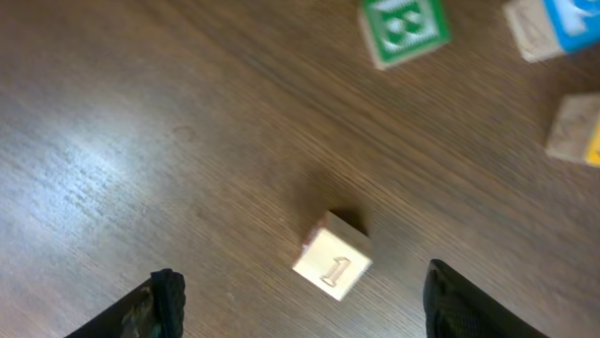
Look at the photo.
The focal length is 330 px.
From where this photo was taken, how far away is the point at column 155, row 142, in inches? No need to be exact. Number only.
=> 8
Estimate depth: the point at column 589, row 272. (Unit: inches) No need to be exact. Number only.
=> 7
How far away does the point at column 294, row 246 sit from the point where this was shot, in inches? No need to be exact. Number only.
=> 8
